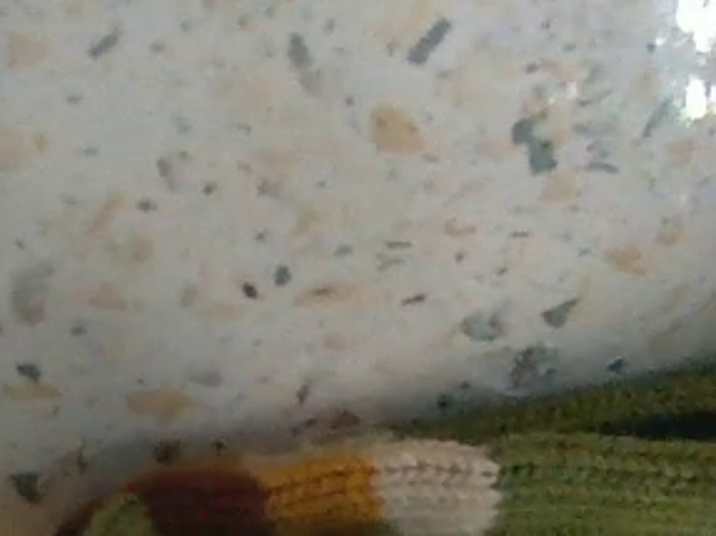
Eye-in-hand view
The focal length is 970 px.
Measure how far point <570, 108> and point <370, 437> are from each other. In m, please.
0.030 m.
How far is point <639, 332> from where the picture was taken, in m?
0.082 m.
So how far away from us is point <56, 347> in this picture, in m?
0.064 m.
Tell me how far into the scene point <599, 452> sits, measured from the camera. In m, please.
0.079 m.
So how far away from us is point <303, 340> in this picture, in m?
0.070 m.
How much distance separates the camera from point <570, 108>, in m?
0.065 m.
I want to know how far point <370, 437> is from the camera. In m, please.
0.078 m.
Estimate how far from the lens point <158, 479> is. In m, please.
0.072 m.
